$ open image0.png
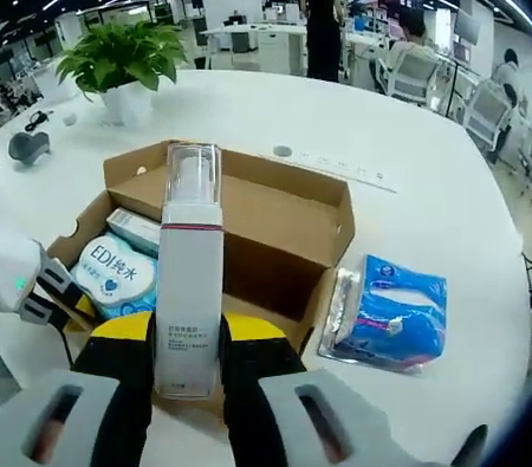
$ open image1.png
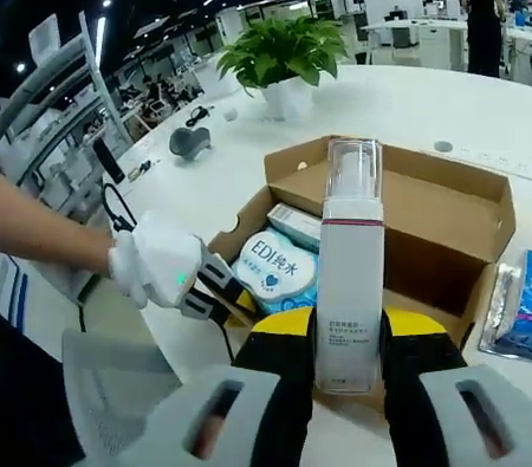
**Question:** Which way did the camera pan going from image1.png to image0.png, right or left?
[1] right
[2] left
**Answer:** 1

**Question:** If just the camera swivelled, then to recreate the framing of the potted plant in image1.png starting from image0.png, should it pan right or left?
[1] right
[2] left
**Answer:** 2

